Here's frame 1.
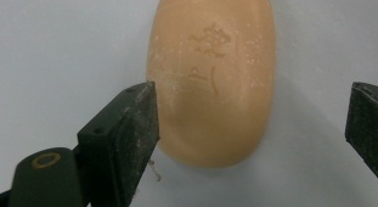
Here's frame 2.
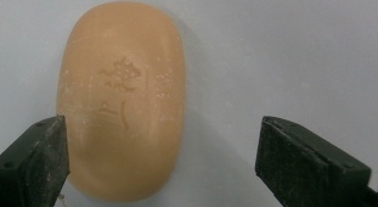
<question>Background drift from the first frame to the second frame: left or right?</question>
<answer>left</answer>
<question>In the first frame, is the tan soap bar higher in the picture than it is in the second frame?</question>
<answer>yes</answer>
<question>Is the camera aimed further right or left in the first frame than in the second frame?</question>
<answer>left</answer>
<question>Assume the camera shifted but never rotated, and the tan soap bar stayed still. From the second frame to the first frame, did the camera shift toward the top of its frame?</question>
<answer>no</answer>
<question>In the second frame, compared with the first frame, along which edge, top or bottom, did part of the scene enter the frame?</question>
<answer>top</answer>
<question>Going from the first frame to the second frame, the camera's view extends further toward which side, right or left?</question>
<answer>right</answer>
